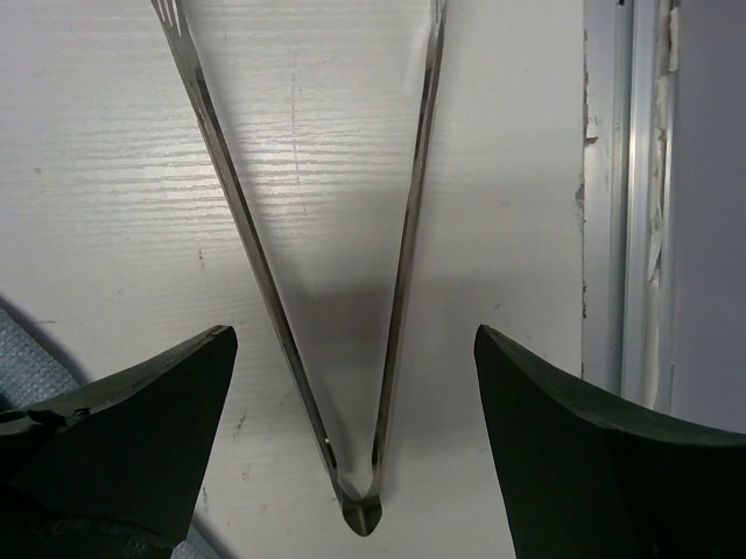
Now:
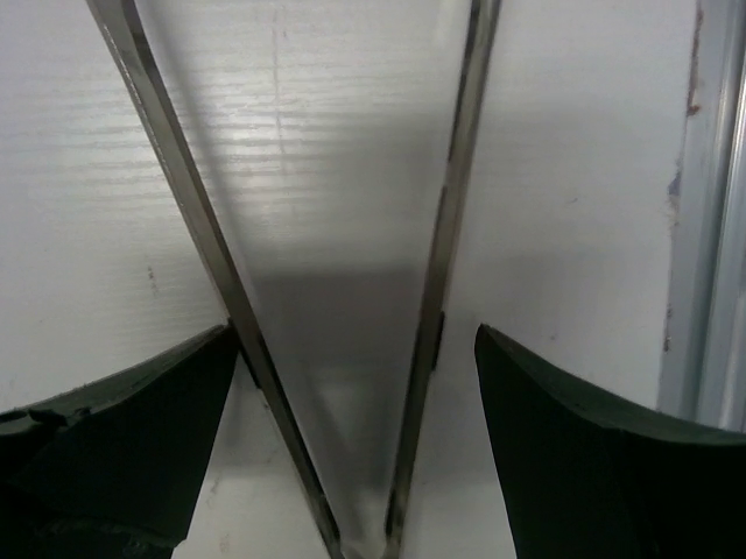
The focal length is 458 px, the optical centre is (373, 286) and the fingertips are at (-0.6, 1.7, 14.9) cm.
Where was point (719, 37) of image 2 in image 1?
[609, 89]
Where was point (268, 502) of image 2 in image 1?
[282, 438]
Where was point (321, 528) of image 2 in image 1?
[326, 461]
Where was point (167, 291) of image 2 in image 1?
[213, 269]
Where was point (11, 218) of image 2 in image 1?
[105, 215]
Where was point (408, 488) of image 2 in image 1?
[388, 429]
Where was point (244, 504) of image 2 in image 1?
[263, 440]
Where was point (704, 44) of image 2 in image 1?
[592, 95]
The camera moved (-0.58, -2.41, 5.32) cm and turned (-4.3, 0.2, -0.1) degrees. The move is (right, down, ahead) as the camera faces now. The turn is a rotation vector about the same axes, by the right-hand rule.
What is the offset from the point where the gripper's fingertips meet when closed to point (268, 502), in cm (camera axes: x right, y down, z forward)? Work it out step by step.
Same point in image 1: (282, 438)
Lens distortion: small
Corrected for the turn = (282, 438) rotated by (4.3, -0.2, 0.1) degrees = (282, 401)
Shift in y = 401 − 502 = -101 px
Pixels from centre = 401 − 286 = 115 px
Depth = (focal length × move down − pixels from centre × move ahead) / shift = (458 × (-2.41) − 115 × 5.32) / (-101) = (-1103.78 − 611.8) / (-101) = -1715.58 / (-101) = 17.0 cm
Right of the camera = (x − centre x) × depth / focal length = (268 − 373) × 17.0 / 458 = -3.9 cm
Down from the camera = (y − centre y) × depth / focal length = (502 − 286) × 17.0 / 458 = 8.0 cm
From the fingertips = (right, down, depth) − fingertips = (-3.9, 8.0, 17.0) − (-0.6, 1.7, 14.9) = (-3.3, 6.3, 2.1) cm
Is that point where the fingertips would close? no
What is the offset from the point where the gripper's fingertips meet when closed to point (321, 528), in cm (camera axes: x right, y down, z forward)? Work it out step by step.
Same point in image 1: (326, 461)
Lens distortion: small
Corrected for the turn = (326, 461) rotated by (4.3, -0.2, 0.1) degrees = (325, 423)
Shift in y = 423 − 528 = -105 px
Pixels from centre = 423 − 286 = 137 px
Depth = (focal length × move down − pixels from centre × move ahead) / shift = (458 × (-2.41) − 137 × 5.32) / (-105) = (-1103.78 − 728.84) / (-105) = -1832.62 / (-105) = 17.5 cm
Right of the camera = (x − centre x) × depth / focal length = (321 − 373) × 17.5 / 458 = -2.0 cm
Down from the camera = (y − centre y) × depth / focal length = (528 − 286) × 17.5 / 458 = 9.2 cm
From the fingertips = (right, down, depth) − fingertips = (-2.0, 9.2, 17.5) − (-0.6, 1.7, 14.9) = (-1.4, 7.5, 2.6) cm
Is that point where the fingertips would close? no
